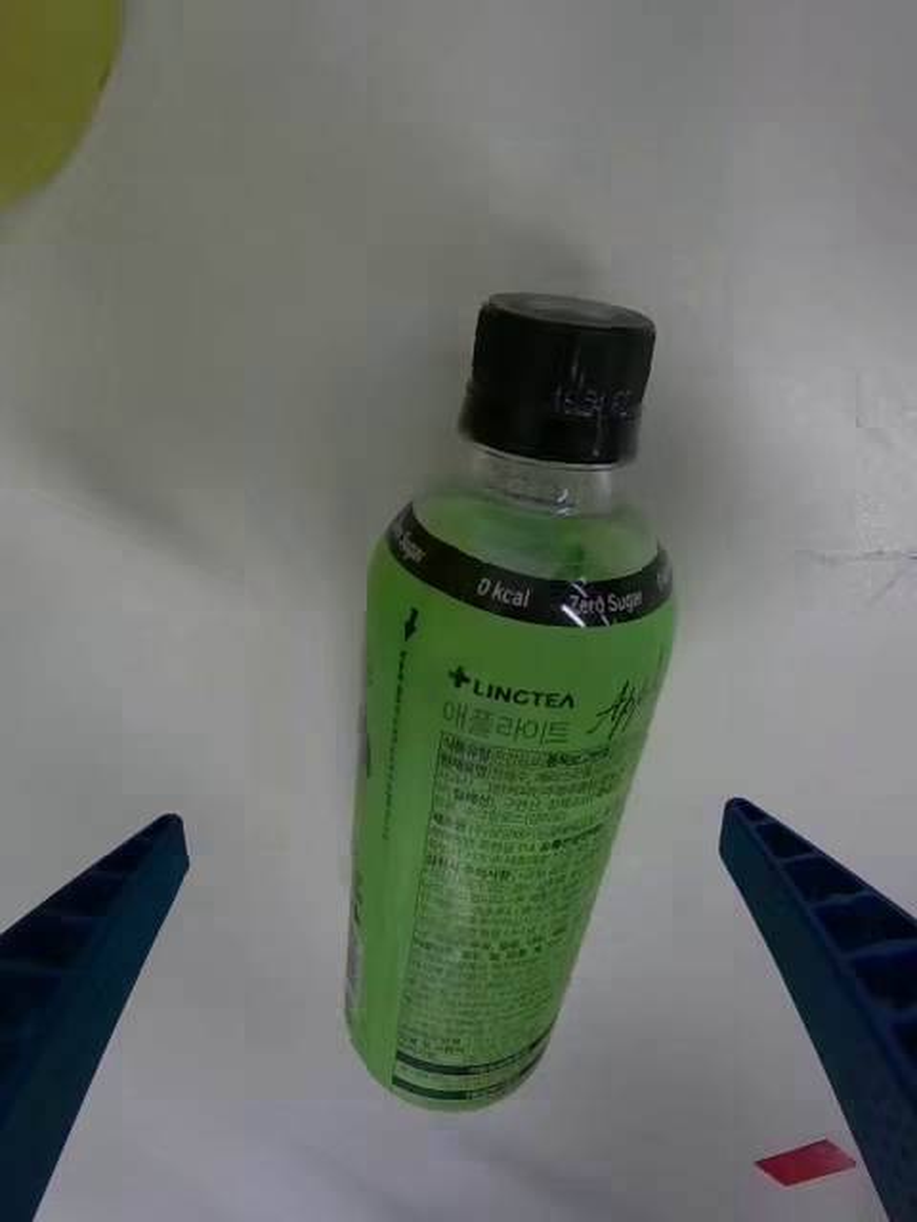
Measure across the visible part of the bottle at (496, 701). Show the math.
True span ≈ 5.5 cm
Edges: (365, 694), (655, 711)
Span in the image = sqrt((655 - 365)^2 + (711 - 694)^2) = 290 px
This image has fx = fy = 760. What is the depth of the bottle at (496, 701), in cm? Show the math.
Depth = focal length * true span / span in the image = 760 * 5.5 / 290 = 14.4 cm
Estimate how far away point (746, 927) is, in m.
0.225
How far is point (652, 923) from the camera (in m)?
0.233
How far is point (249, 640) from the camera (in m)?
0.215
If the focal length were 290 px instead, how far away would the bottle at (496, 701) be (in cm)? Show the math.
Depth = focal length * true span / span in the image = 290 * 5.5 / 290 = 5.5 cm
